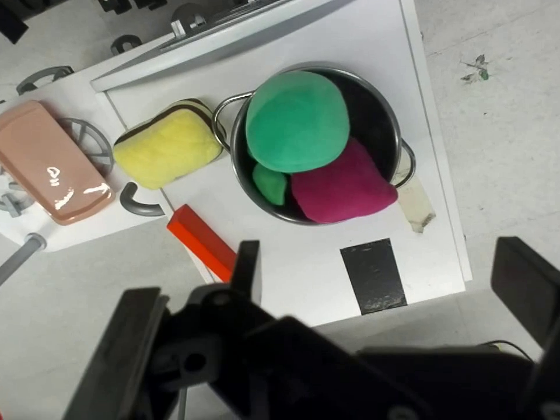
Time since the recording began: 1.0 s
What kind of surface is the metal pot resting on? It is resting on a flat white surface.
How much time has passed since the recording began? 1.0 s have passed since the recording began.
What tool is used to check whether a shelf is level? A spirit level
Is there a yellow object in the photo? Yes, there is
How much farther from the camera is the spot at [223, 205] than the pot @ [373, 111]? Roughly is fine. 10 cm.
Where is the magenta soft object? In the metal pot
